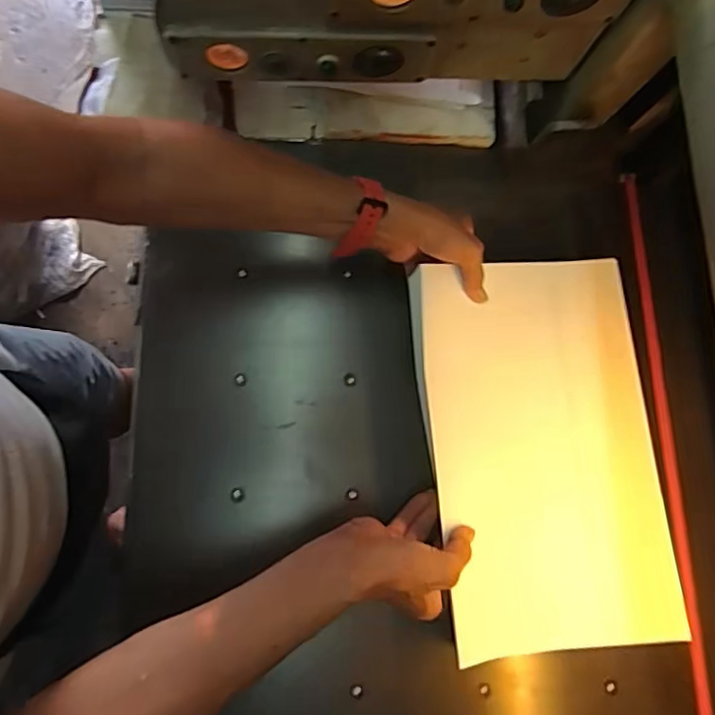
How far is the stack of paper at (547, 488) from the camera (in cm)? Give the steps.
Opposite edges: (519, 263), (573, 651)
Physical span ≈ 39.4 cm
Span in pixels = √((573 − 519)² + (651 − 263)²) = 392 px
Focal length ≈ 550 px
Depth = focal length × physical span / span in pixels = 550 × 39.4 / 392 = 55.3 cm
